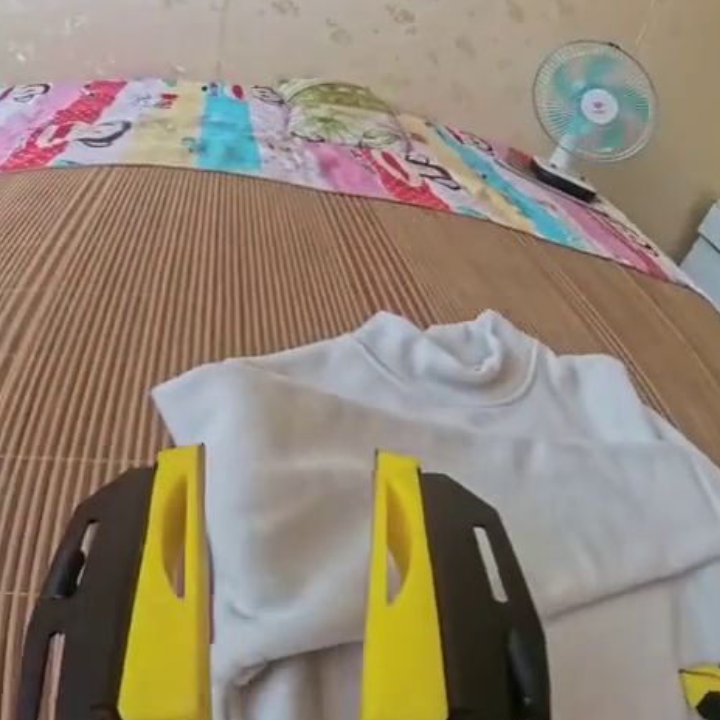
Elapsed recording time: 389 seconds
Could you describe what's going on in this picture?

A white high-necked top lies on a brown slatted mat with its sleeves folded across the front, and a gripper with yellow and black jaws is held over it. Behind it are a colorful printed cloth and a small fan near a beige patterned wall.

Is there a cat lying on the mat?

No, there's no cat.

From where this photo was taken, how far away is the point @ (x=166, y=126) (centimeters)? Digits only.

86.5

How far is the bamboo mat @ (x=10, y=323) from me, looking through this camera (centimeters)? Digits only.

33.0

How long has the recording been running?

The recording has been running for 389 seconds.

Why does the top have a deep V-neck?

It doesn't; it has a high collar.

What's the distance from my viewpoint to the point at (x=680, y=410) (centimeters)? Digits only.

58.7

